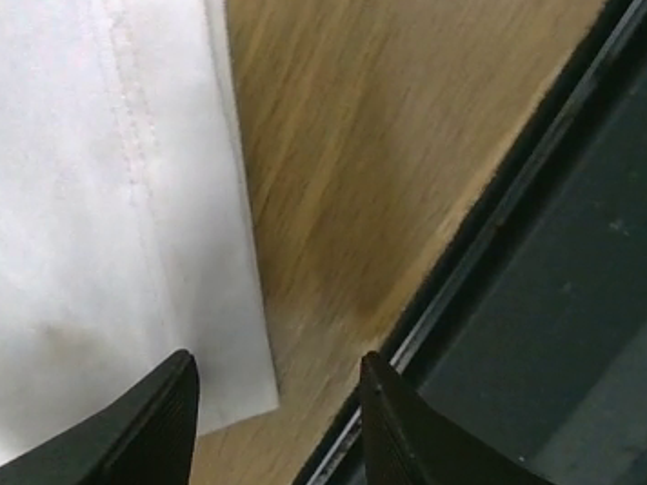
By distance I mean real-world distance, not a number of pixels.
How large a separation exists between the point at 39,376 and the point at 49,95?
60mm

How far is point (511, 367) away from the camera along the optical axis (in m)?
0.164

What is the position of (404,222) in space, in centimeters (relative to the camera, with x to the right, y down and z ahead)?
(1.6, -0.4, 14.7)

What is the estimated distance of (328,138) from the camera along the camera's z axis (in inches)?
5.44

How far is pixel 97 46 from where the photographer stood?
12.3 cm

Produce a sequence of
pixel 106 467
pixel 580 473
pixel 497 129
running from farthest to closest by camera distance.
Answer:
pixel 580 473 > pixel 497 129 > pixel 106 467

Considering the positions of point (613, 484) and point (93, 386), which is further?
point (613, 484)

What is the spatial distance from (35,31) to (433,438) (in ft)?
0.305

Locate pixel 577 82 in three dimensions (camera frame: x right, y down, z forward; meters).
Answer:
(0.048, -0.030, 0.139)

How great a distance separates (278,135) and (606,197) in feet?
0.224

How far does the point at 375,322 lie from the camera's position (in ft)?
0.513

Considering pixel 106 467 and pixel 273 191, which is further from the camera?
pixel 273 191

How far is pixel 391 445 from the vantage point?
0.096 meters

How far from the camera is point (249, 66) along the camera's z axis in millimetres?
131

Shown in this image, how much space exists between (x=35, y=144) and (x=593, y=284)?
11.8 centimetres

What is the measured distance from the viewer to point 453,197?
0.146 meters

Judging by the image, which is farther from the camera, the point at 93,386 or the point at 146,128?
the point at 93,386

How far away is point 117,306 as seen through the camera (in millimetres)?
143

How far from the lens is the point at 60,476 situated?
8.2cm

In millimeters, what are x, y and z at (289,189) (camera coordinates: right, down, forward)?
(-7, -10, 141)

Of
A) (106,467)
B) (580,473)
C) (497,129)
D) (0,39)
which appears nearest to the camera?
(106,467)
